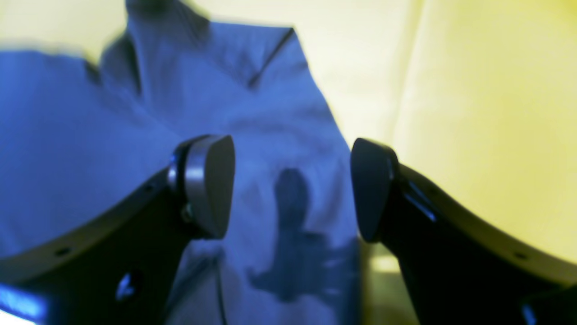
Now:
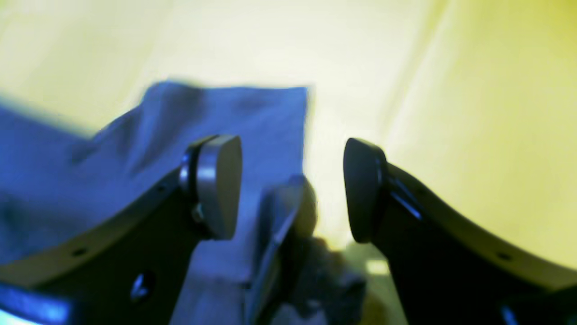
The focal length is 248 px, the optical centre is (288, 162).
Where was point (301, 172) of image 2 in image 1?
moved
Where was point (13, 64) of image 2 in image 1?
out of view
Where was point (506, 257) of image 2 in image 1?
on the gripper
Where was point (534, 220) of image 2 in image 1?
[568, 165]
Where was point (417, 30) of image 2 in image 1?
out of view
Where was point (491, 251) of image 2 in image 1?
on the gripper
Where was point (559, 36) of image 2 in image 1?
out of view
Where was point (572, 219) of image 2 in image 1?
out of view
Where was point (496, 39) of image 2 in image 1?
out of view
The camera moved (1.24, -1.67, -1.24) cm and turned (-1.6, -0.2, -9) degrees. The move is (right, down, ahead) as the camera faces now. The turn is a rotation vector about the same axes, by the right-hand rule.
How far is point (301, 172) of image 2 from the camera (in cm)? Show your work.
In image 1: it moved, so can't triangulate
Depth ≈ 21.5 cm
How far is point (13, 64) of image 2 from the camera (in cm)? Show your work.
In image 1: out of view, so can't triangulate
Depth ≈ 25.9 cm
